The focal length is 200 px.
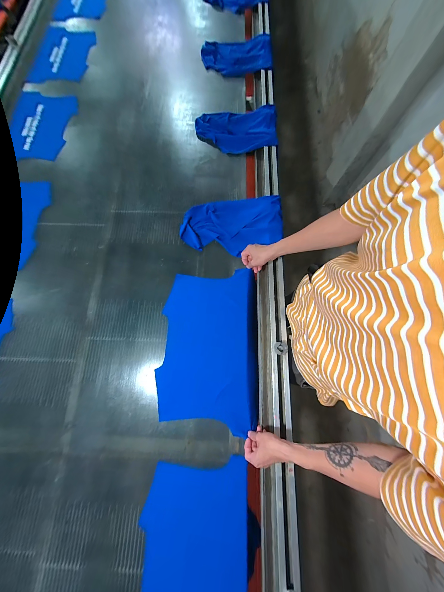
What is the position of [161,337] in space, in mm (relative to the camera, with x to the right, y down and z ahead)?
(-202, 137, 664)

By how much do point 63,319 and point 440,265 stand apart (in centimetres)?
92.4

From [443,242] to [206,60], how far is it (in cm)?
135.8

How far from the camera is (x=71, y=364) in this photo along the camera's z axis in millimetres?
647

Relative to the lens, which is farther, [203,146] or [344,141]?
[344,141]

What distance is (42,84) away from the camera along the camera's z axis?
0.96 meters

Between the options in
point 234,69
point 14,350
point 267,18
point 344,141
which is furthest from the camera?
point 344,141

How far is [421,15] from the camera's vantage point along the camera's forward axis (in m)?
0.83

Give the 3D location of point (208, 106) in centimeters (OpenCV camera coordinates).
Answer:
(-6.1, -88.4, 92.8)

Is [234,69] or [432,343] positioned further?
[234,69]

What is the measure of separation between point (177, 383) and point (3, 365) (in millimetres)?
567

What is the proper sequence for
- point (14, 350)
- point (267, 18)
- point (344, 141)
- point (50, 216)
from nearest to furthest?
point (14, 350)
point (50, 216)
point (267, 18)
point (344, 141)

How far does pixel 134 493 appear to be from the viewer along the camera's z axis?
0.57 m

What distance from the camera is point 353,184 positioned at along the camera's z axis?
1498mm

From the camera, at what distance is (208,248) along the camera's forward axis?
0.74 meters

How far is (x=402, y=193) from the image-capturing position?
0.24 metres

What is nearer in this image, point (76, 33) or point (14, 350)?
point (14, 350)

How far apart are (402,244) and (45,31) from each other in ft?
6.13

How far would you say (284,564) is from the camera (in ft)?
1.63

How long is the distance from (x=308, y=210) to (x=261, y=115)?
105.0 cm

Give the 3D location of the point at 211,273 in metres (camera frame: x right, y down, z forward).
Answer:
(-0.037, -0.082, 0.718)

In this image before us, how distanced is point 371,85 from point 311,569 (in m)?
3.13

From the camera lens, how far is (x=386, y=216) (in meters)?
0.27
